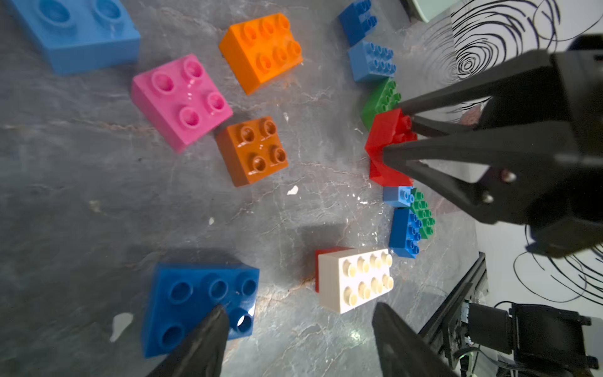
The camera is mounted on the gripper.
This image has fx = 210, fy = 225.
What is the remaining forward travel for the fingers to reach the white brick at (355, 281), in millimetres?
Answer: 39
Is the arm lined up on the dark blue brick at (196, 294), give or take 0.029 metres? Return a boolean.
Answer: False
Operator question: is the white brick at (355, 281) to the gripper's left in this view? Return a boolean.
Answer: False
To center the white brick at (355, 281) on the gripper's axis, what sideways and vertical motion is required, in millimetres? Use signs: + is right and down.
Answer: (38, 27)
